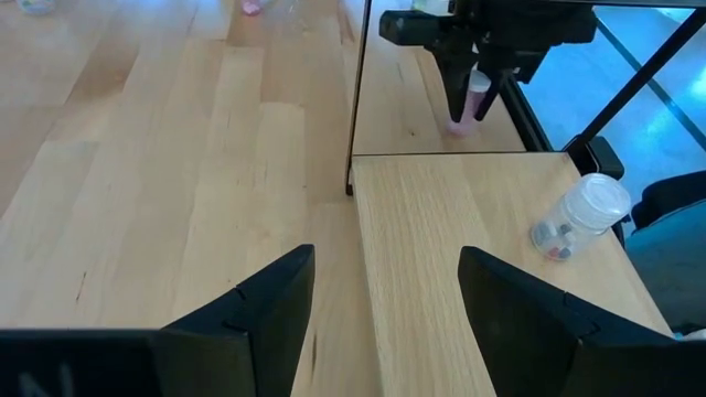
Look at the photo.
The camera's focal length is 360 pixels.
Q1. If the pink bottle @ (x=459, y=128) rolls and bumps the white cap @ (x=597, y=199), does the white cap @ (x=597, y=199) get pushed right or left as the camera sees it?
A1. right

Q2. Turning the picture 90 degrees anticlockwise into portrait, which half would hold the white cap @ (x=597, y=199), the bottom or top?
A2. top

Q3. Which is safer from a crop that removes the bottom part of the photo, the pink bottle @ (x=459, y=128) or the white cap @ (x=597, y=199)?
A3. the pink bottle

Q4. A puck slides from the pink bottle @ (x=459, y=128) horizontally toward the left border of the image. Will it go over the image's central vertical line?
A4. yes

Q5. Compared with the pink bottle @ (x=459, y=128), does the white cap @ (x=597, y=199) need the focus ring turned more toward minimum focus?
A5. yes

